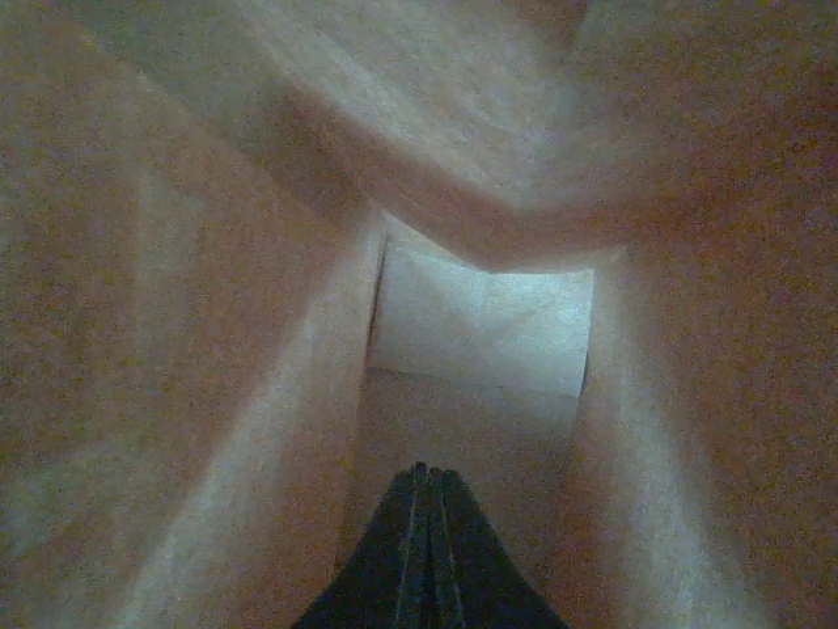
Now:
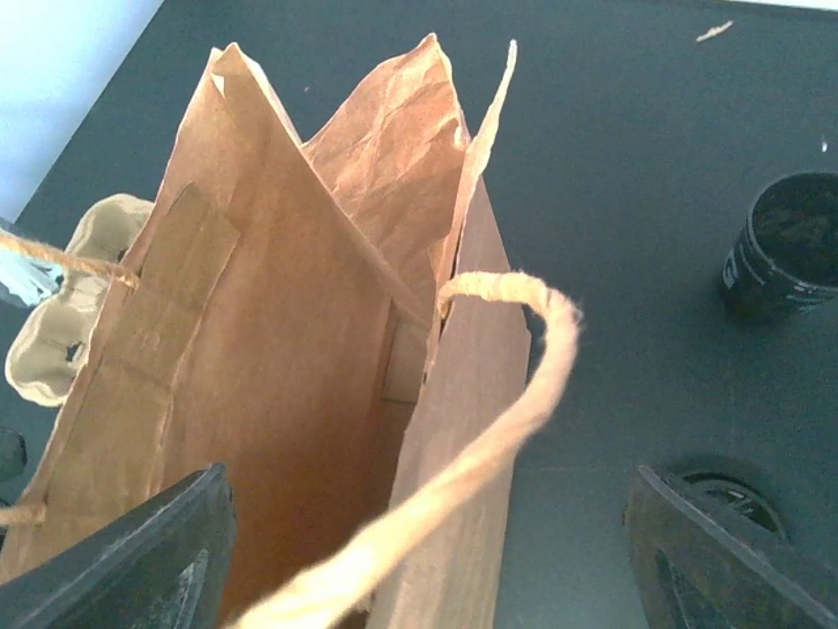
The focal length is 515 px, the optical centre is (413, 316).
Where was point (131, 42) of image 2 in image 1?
out of view
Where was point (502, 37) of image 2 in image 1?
out of view
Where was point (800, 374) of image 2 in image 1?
out of view
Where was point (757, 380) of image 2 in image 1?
out of view
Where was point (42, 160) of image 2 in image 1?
out of view
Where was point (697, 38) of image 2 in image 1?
out of view
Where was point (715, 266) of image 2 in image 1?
out of view
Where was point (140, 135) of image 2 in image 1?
out of view
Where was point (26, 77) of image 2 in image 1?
out of view
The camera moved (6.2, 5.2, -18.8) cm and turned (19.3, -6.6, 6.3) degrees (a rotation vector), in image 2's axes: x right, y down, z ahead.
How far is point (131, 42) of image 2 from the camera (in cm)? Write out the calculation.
Match in image 1: out of view, so can't triangulate
Depth by eye ≈ 73.2 cm
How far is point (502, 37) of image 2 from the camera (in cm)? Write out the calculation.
Match in image 1: out of view, so can't triangulate
Depth by eye ≈ 55.9 cm
